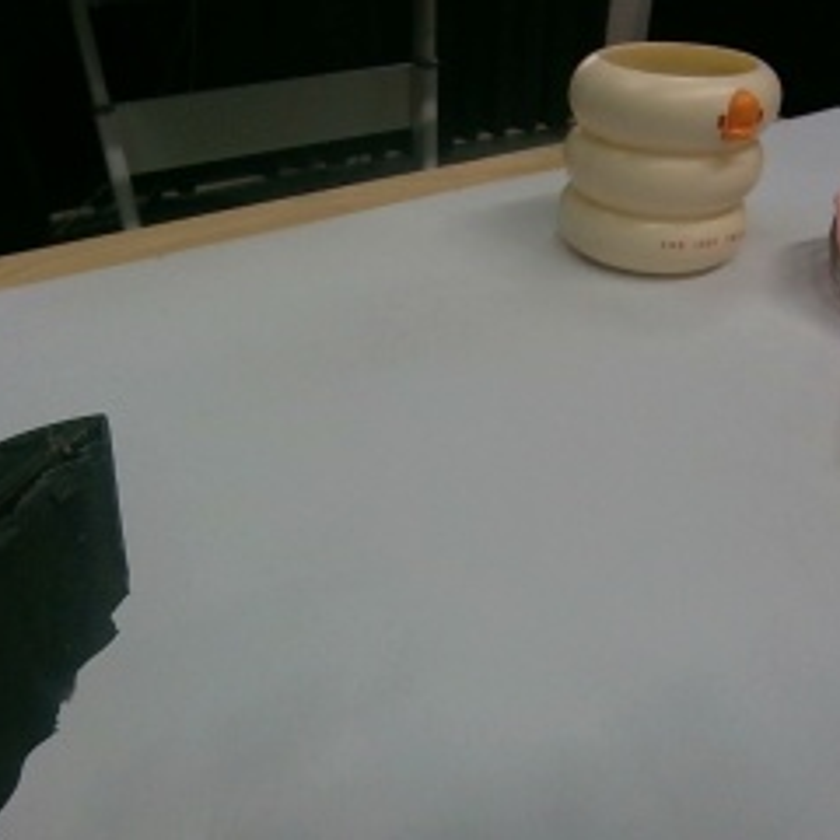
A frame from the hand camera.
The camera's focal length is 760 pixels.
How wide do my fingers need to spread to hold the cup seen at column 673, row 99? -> I'd say 9.9 cm.
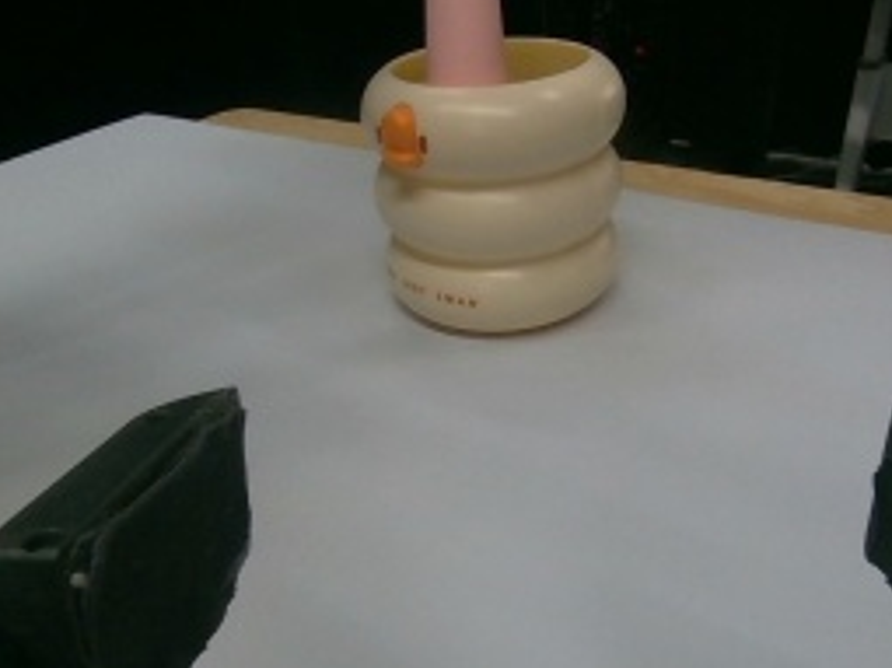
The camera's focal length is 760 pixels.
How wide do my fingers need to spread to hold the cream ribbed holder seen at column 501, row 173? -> I'd say 9.4 cm.
